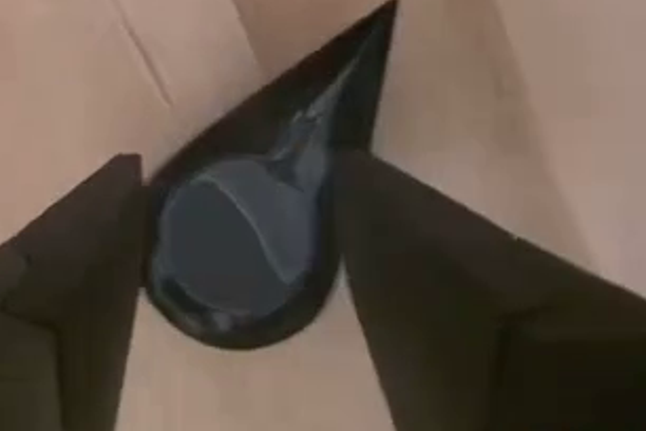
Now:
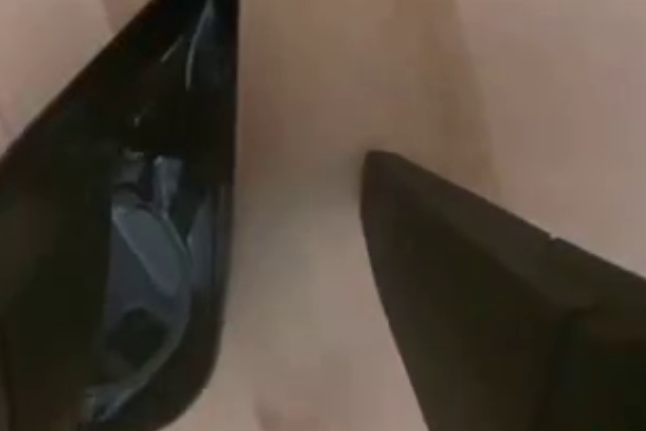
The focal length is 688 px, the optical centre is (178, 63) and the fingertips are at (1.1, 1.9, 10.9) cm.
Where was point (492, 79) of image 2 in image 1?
[528, 54]
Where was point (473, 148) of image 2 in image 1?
[518, 106]
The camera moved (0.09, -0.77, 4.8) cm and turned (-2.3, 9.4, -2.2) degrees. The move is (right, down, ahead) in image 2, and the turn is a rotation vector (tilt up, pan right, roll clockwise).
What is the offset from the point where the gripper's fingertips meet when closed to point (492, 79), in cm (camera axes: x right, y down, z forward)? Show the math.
Match in image 1: (528, 54)
Lens distortion: small
With the camera's turn undone = (528, 54) rotated by (2.3, -9.4, 2.2) degrees = (397, 38)
Parallax in x = 397 - 492 = -95 px
Pixels from centre = 397 - 178 = 219 px
Depth = (focal length * move right - pixels from centre * move ahead) / parallax = (688 * 0.09 - 219 * 4.8) / (-95) = (61.92 - 1051.2) / (-95) = -989.28 / (-95) = 10.4 cm
Right of the camera = (x - centre x) * depth / focal length = (492 - 178) * 10.4 / 688 = 4.7 cm
Down from the camera = (y - centre y) * depth / focal length = (79 - 63) * 10.4 / 688 = 0.2 cm
Offset = (right, down, depth) - fingertips = (4.7, 0.2, 10.4) - (1.1, 1.9, 10.9) = (3.6, -1.7, -0.5) cm
Would the fingertips close on that exact spot? maybe
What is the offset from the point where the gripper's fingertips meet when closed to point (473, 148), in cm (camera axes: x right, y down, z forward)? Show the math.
Match in image 1: (518, 106)
Lens distortion: small
With the camera's turn undone = (518, 106) rotated by (2.3, -9.4, 2.2) degrees = (385, 87)
Parallax in x = 385 - 473 = -88 px
Pixels from centre = 385 - 178 = 207 px
Depth = (focal length * move right - pixels from centre * move ahead) / parallax = (688 * 0.09 - 207 * 4.8) / (-88) = (61.92 - 993.6) / (-88) = -931.68 / (-88) = 10.6 cm
Right of the camera = (x - centre x) * depth / focal length = (473 - 178) * 10.6 / 688 = 4.5 cm
Down from the camera = (y - centre y) * depth / focal length = (148 - 63) * 10.6 / 688 = 1.3 cm
Offset = (right, down, depth) - fingertips = (4.5, 1.3, 10.6) - (1.1, 1.9, 10.9) = (3.4, -0.6, -0.3) cm
Would the fingertips close on that exact spot? maybe
